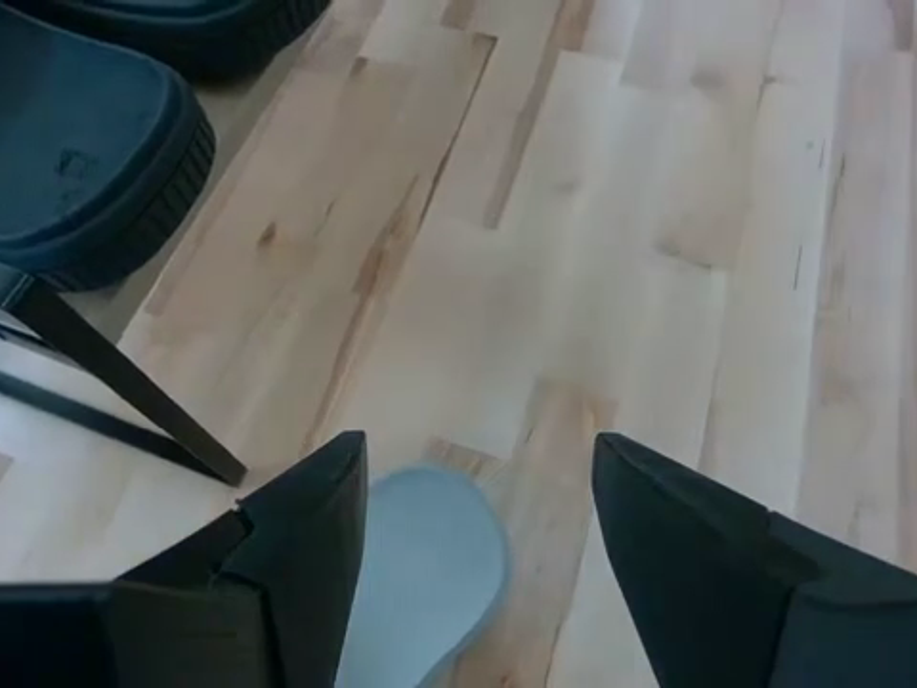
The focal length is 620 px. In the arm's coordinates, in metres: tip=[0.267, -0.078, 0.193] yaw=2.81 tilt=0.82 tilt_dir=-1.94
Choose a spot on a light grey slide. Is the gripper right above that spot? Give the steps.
Light grey slide: pixel (421, 572)
Spot straight below the gripper: (437, 575)
Error right in the image ≈ -0.006 m
Error up in the image ≈ 0.001 m
Image right, in the arm's axes = (cos(yaw), sin(yaw)) = (cos(2.81), sin(2.81)) = (-0.946, 0.326)
Image up, in the arm's axes = (-sin(yaw), cos(yaw)) = (-0.326, -0.946)
Move = error right × image right + error up × image up = -0.006 × (-0.946, 0.326) + 0.001 × (-0.326, -0.946) = (0.005, -0.003) m
New position = tip + move = (0.267, -0.078) + (0.005, -0.003) = (0.272, -0.081) m
Distance to move = √(0.005² + (-0.003)²) = 0.006 m
Lined up (within 0.02 m)? 0.006 < 0.02, so yes
